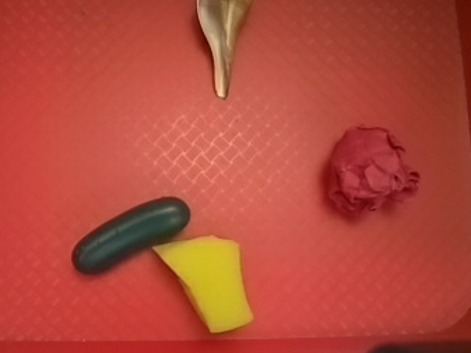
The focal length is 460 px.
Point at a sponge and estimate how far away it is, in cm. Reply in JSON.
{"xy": [210, 281], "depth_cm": 24.4}
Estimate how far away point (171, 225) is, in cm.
25.8
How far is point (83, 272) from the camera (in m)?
0.257
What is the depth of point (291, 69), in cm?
28.3
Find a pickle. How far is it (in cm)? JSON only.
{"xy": [130, 236], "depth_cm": 25.5}
